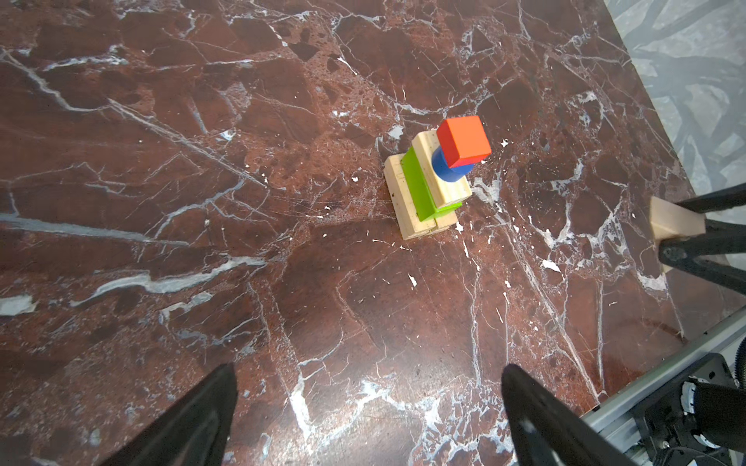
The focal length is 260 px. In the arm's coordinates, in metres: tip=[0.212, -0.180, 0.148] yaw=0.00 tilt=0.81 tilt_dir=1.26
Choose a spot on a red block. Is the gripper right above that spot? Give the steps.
Red block: pixel (462, 136)
Spot straight below the gripper: (317, 346)
Gap right in the image ≈ 0.083 m
Gap up in the image ≈ 0.138 m
Image right, in the arm's axes = (cos(yaw), sin(yaw)) = (cos(0.00), sin(0.00)) = (1.000, 0.000)
Image up, in the arm's axes = (-sin(yaw), cos(yaw)) = (0.000, 1.000)
Move = gap right · image right + gap up · image up = 0.083 · (1.000, 0.000) + 0.138 · (0.000, 1.000) = (0.083, 0.138) m
New position = tip + move = (0.212, -0.180) + (0.083, 0.138) = (0.295, -0.042) m
Distance to move = √(0.083² + 0.138²) = 0.161 m
Lined up (within 0.02 m)? 0.161 ≥ 0.02, so no
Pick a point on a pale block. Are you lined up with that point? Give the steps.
Pale block: pixel (449, 193)
Spot straight below the gripper: (317, 346)
Gap right in the image ≈ 0.091 m
Gap up in the image ≈ 0.111 m
Image right, in the arm's axes = (cos(yaw), sin(yaw)) = (cos(0.00), sin(0.00)) = (1.000, 0.000)
Image up, in the arm's axes = (-sin(yaw), cos(yaw)) = (0.000, 1.000)
Move = gap right · image right + gap up · image up = 0.091 · (1.000, 0.000) + 0.111 · (0.000, 1.000) = (0.091, 0.111) m
New position = tip + move = (0.212, -0.180) + (0.091, 0.111) = (0.303, -0.069) m
Distance to move = √(0.091² + 0.111²) = 0.144 m
Lined up (within 0.02 m)? 0.144 ≥ 0.02, so no
